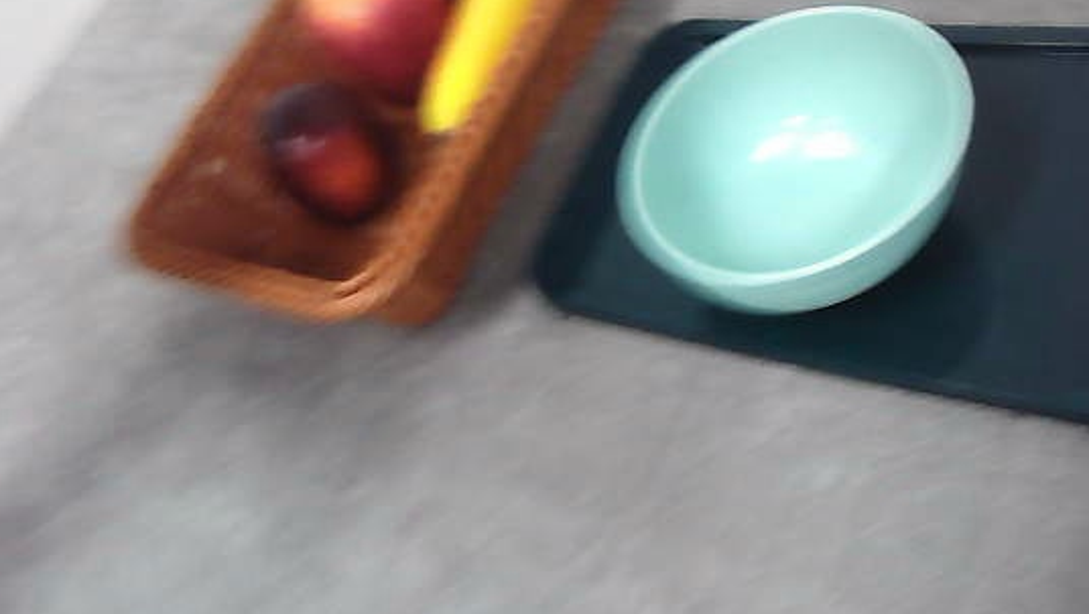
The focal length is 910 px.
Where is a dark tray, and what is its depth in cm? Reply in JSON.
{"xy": [1065, 293], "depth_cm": 31.9}
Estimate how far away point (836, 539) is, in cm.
31.8
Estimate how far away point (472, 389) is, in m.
0.409
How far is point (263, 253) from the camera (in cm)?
49.3
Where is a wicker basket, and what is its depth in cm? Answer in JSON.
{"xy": [212, 222], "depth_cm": 48.4}
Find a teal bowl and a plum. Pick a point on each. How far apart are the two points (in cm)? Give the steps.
Teal bowl: pixel (791, 165), depth ≈ 37.7 cm
Plum: pixel (330, 155), depth ≈ 43.6 cm
Offset in the image plane ≈ 20.8 cm
Depth offset = 43.6 - 37.7 = 5.9 cm
Straight-line distance = √(offset in the image plane² + depth offset²) = √(20.8² + 5.9²) = 21.6 cm
